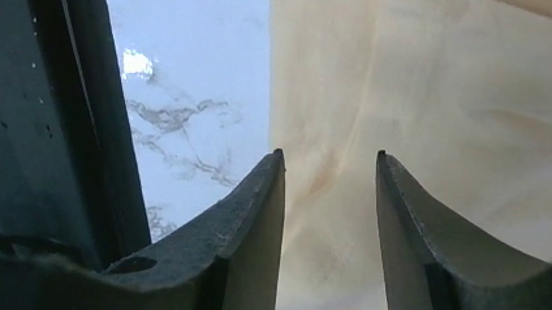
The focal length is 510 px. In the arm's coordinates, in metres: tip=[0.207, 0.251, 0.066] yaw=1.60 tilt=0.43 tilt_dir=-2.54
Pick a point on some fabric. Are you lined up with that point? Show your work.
Fabric: at (551, 64)
Where the gripper would land: (363, 87)
Offset right in the picture ≈ 0.063 m
Offset up in the picture ≈ 0.019 m
Picture right, in the arm's axes = (cos(yaw), sin(yaw)) = (cos(1.60), sin(1.60)) = (-0.029, 1.000)
Picture up, in the arm's axes = (-sin(yaw), cos(yaw)) = (-1.000, -0.029)
Move = offset right × picture right + offset up × picture up = 0.063 × (-0.029, 1.000) + 0.019 × (-1.000, -0.029) = (-0.021, 0.062) m
New position = tip + move = (0.207, 0.251) + (-0.021, 0.062) = (0.186, 0.313) m
Distance to move = √((-0.021)² + 0.062²) = 0.065 m
Lined up (within 0.02 m)? 0.065 ≥ 0.02, so no
